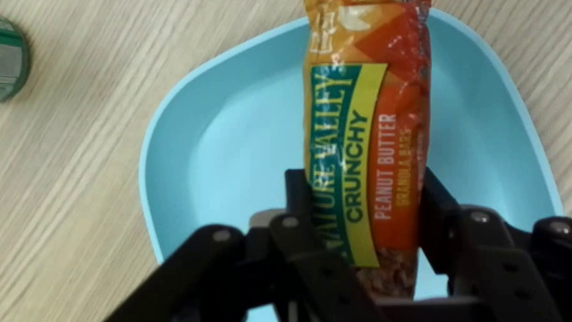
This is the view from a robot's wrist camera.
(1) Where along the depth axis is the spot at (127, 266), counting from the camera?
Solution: 27.7 centimeters
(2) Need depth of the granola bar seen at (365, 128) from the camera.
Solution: 13.9 centimeters
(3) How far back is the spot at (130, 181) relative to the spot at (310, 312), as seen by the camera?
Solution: 18.1 centimeters
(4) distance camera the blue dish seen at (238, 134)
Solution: 25.2 centimeters
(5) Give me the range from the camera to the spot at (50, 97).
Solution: 27.9 centimeters
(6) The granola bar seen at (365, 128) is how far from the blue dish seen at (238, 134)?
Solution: 12.4 centimeters
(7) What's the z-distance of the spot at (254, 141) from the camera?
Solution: 25.1 centimeters
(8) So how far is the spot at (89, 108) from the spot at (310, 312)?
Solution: 22.9 centimeters
